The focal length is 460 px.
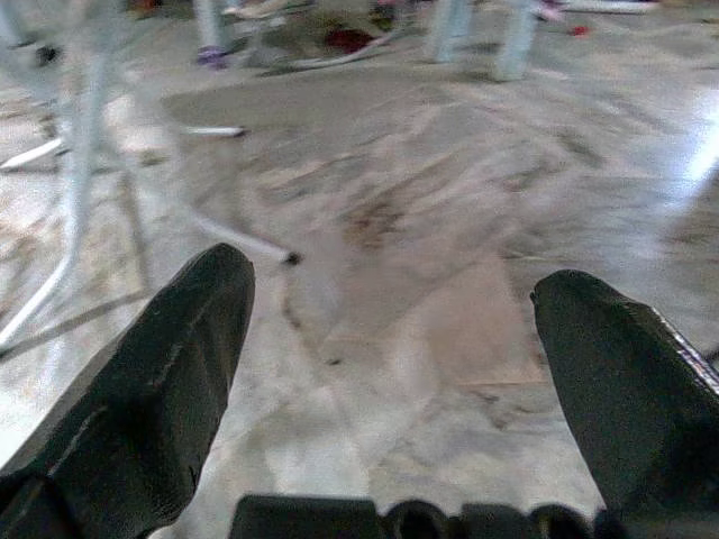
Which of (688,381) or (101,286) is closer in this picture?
(688,381)

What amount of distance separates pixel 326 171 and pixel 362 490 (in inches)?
30.14

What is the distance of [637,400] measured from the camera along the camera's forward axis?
2.66 inches

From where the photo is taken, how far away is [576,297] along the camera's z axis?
86 mm

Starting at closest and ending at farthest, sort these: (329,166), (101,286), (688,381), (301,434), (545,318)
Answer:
1. (688,381)
2. (545,318)
3. (301,434)
4. (101,286)
5. (329,166)

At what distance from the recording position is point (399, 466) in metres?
0.78

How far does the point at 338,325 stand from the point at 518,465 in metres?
0.41

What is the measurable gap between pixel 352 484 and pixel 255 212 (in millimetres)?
635

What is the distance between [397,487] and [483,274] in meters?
0.49

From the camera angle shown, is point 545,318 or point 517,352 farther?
point 517,352

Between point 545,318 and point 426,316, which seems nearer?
point 545,318

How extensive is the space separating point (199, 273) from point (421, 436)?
80.4 centimetres

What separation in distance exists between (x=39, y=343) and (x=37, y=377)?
73 mm

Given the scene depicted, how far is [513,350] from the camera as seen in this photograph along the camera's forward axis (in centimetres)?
92.9

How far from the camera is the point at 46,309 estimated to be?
91.1cm

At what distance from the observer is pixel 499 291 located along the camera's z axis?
101.0 centimetres

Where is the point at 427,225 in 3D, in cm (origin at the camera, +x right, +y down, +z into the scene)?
(15.9, -9.6, 111.2)

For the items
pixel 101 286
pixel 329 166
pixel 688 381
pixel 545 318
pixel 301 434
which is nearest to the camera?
pixel 688 381

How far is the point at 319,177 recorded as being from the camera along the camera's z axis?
118.0 cm

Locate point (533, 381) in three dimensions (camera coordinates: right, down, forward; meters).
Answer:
(0.334, 0.228, 0.896)

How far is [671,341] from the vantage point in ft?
0.23

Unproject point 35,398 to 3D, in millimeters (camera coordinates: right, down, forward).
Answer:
(-576, 235, 807)

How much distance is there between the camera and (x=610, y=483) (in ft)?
0.25
